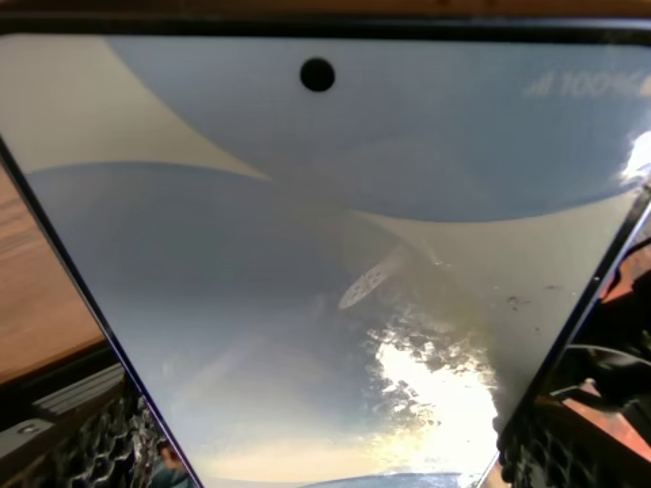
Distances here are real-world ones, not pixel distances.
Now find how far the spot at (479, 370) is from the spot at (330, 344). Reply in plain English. Straight-line distance, the spot at (330, 344) to the spot at (479, 370): 2.8 centimeters.
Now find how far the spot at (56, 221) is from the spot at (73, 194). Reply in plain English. Straight-line distance, the spot at (73, 194) to the spot at (56, 221): 0.6 centimeters.
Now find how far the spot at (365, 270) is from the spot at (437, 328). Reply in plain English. Straight-line distance, the spot at (437, 328) to the spot at (365, 270): 1.8 centimeters.
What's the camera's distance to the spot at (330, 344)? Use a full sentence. Relative to the camera, the spot at (330, 344) sits at a depth of 7.9 centimeters.
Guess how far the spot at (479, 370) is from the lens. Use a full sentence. The distance between the lens and the spot at (479, 370) is 8.0 centimeters.
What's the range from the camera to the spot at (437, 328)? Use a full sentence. In camera coordinates, the spot at (437, 328) has a depth of 7.5 centimeters.
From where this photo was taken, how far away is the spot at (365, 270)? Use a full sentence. The z-distance from the camera to the spot at (365, 270) is 6.8 centimeters.
